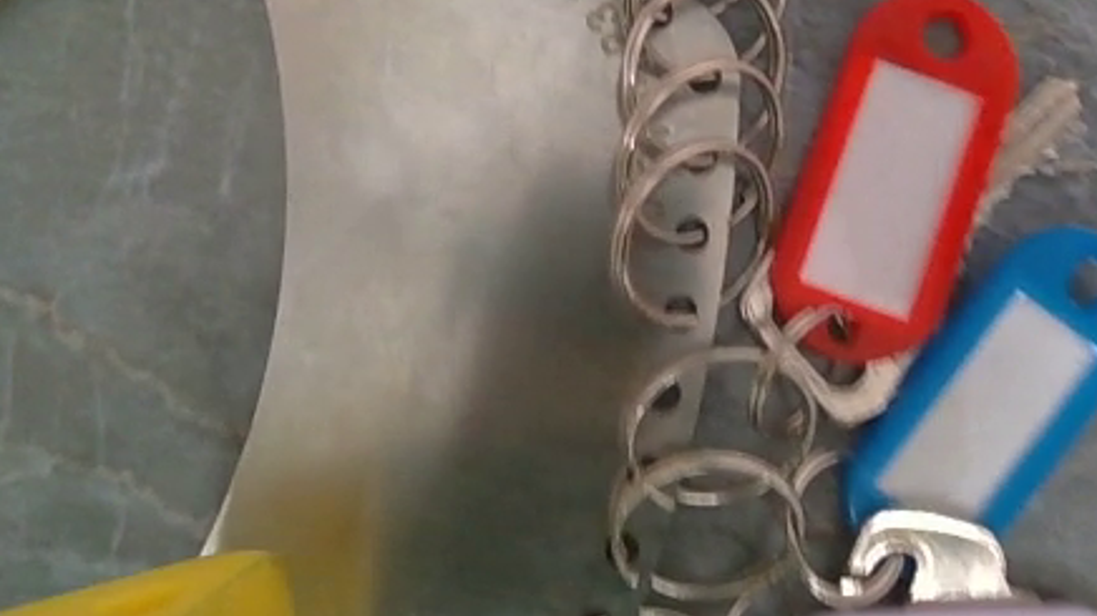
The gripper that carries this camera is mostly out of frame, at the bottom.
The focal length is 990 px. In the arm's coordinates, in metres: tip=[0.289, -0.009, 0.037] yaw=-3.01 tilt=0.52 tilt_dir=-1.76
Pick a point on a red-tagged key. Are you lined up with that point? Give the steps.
Red-tagged key: pixel (924, 96)
Where the gripper would land: (659, 527)
Error right in the picture ≈ 0.034 m
Error up in the picture ≈ 0.053 m
Picture right, in the arm's axes = (cos(yaw), sin(yaw)) = (cos(-3.01), sin(-3.01)) = (-0.991, -0.131)
Picture up, in the arm's axes = (-sin(yaw), cos(yaw)) = (0.131, -0.991)
Move = error right * picture right + error up * picture up = 0.034 * (-0.991, -0.131) + 0.053 * (0.131, -0.991) = (-0.027, -0.057) m
New position = tip + move = (0.289, -0.009) + (-0.027, -0.057) = (0.262, -0.066) m
Length of the move = sqrt((-0.027)^2 + (-0.057)^2) = 0.063 m
Lined up (within 0.02 m)? 0.063 >= 0.02, so no
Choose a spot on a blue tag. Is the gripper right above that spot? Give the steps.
Blue tag: pixel (1040, 345)
Where the gripper would land: (659, 527)
Error right in the picture ≈ 0.047 m
Error up in the picture ≈ 0.022 m
Picture right, in the arm's axes = (cos(yaw), sin(yaw)) = (cos(-3.01), sin(-3.01)) = (-0.991, -0.131)
Picture up, in the arm's axes = (-sin(yaw), cos(yaw)) = (0.131, -0.991)
Move = error right * picture right + error up * picture up = 0.047 * (-0.991, -0.131) + 0.022 * (0.131, -0.991) = (-0.044, -0.028) m
New position = tip + move = (0.289, -0.009) + (-0.044, -0.028) = (0.245, -0.037) m
Length of the move = sqrt((-0.044)^2 + (-0.028)^2) = 0.052 m
Lined up (within 0.02 m)? 0.052 >= 0.02, so no
